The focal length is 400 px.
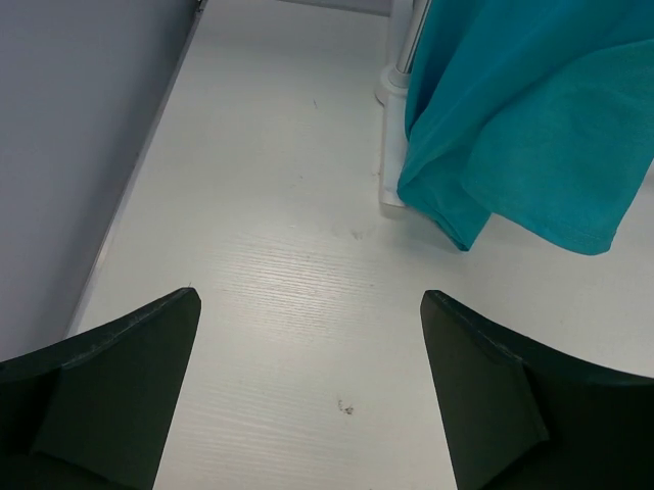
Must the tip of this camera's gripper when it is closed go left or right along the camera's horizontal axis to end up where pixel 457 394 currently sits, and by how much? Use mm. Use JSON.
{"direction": "right", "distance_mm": 43}

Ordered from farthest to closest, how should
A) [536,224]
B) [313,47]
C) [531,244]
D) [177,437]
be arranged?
[313,47]
[531,244]
[177,437]
[536,224]

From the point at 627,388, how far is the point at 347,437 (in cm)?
36.4

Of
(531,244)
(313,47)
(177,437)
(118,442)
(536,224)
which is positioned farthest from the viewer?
(313,47)

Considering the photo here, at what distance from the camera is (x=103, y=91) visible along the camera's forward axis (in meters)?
0.449

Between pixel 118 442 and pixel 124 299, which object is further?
pixel 124 299

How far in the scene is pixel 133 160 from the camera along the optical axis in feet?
1.663

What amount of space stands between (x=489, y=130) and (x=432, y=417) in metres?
0.269

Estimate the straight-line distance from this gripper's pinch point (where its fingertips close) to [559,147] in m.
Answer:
0.190

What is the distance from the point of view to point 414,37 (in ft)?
1.424

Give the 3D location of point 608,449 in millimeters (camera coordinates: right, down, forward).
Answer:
(41, 29, 57)

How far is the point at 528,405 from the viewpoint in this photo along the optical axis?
7.3 cm

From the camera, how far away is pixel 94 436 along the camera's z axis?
8.2 cm

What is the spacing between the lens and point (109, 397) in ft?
0.289

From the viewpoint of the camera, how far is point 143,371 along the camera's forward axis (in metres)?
0.105

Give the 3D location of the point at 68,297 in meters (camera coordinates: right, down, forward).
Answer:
(-0.274, 0.050, 0.426)

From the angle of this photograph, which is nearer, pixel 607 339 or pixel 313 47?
pixel 607 339

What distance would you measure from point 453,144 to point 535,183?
83 mm

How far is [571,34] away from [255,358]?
0.358 metres

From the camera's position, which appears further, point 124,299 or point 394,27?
point 394,27

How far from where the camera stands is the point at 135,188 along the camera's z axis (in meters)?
0.475

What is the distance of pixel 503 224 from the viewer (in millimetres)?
468

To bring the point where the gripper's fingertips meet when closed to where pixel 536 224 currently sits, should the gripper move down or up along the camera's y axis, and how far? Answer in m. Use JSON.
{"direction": "up", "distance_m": 0.036}

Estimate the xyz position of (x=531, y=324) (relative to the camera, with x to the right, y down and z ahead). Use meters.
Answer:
(0.223, 0.078, 0.424)

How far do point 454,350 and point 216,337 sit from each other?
337mm

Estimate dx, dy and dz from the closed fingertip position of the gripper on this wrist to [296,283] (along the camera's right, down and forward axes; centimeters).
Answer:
(-2.3, 1.8, 28.6)

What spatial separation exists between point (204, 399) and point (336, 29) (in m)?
0.533
